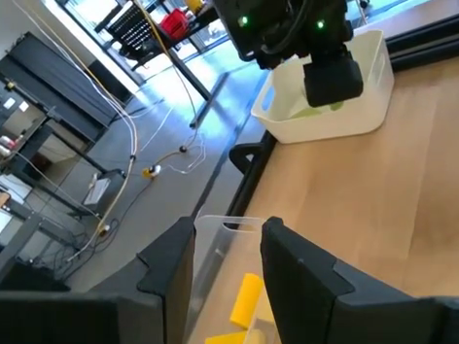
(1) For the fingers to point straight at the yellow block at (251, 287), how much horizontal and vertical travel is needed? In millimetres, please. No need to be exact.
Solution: 55 millimeters to the right, 208 millimeters down
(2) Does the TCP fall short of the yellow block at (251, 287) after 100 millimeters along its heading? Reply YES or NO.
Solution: YES
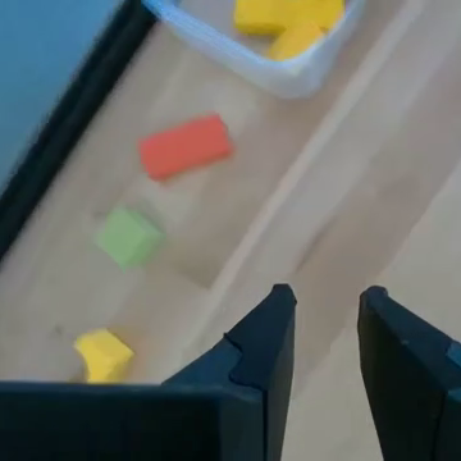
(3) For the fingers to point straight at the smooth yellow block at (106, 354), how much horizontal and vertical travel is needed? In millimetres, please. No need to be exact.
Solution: 137 millimeters to the left, 122 millimeters down
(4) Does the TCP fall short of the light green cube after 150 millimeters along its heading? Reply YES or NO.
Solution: YES
